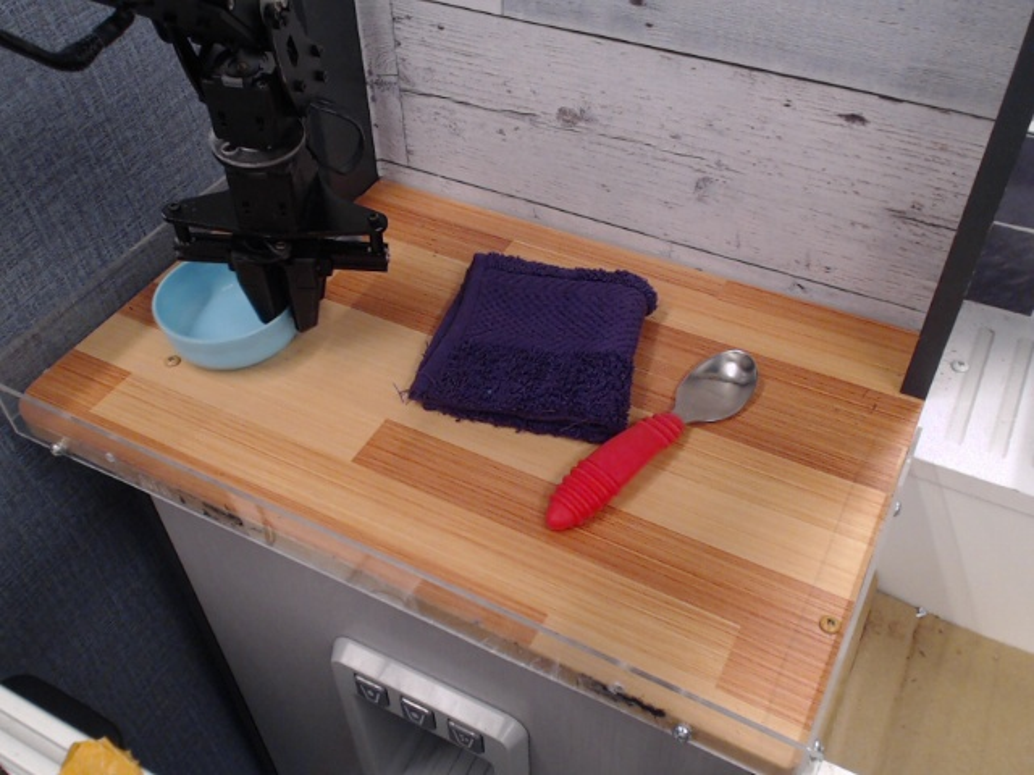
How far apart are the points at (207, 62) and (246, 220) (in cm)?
7.0
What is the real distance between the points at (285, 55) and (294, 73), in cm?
1.4
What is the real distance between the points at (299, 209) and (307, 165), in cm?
2.5
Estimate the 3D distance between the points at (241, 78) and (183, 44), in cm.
2.4
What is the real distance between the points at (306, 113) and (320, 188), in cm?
6.1
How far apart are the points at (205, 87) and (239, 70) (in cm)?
1.5
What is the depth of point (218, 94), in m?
0.391
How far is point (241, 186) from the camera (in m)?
0.427
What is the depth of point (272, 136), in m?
0.404
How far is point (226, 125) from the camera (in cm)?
40.3
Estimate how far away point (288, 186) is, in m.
0.426
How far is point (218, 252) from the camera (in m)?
0.469
